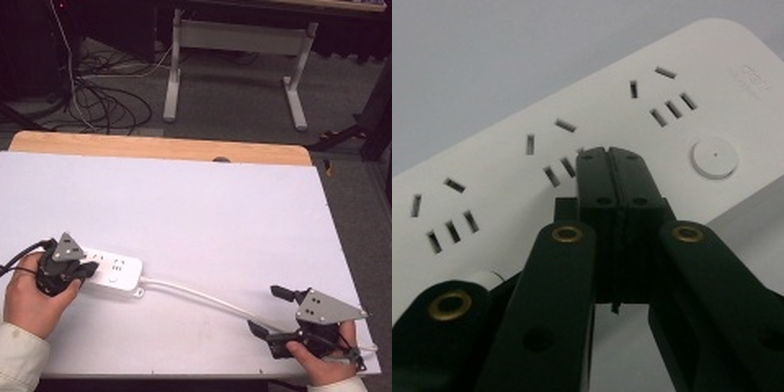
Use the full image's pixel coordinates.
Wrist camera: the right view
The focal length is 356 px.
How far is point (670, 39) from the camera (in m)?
0.136
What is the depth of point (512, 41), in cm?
18.1
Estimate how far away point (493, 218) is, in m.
0.113
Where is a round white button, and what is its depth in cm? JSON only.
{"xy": [712, 156], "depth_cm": 11.7}
